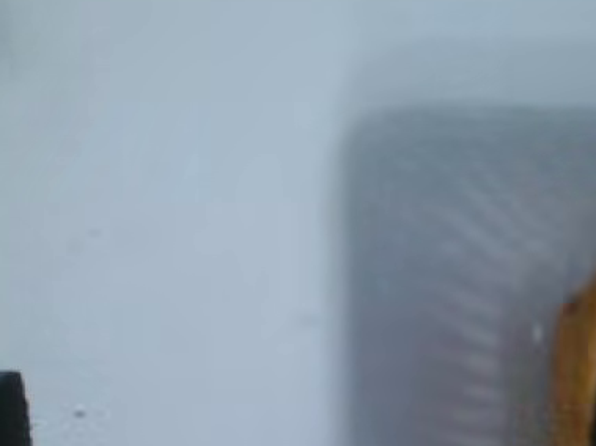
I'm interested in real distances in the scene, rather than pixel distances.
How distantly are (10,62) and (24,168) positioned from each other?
4.0cm

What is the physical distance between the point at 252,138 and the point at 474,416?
0.477 ft

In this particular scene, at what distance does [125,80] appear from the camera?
314 mm

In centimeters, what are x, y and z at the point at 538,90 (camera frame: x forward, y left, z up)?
(32.1, -9.5, 5.2)

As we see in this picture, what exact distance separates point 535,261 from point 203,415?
0.148 metres

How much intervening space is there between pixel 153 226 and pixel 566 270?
16.7 centimetres

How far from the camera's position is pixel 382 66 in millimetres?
318

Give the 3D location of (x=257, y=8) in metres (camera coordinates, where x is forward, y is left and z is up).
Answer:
(0.314, 0.015, 0.082)

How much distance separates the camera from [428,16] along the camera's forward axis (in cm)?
31.7

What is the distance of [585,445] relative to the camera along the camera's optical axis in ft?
0.770

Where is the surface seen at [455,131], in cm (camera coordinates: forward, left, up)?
(32.1, -6.2, 3.6)

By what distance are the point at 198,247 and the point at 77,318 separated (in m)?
0.055

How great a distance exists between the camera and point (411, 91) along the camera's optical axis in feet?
1.046

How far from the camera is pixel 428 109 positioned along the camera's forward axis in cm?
32.0

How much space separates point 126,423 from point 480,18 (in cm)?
21.3

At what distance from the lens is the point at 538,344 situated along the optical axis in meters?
0.330

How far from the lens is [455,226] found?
324 millimetres

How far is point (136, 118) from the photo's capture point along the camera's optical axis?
31.6 cm
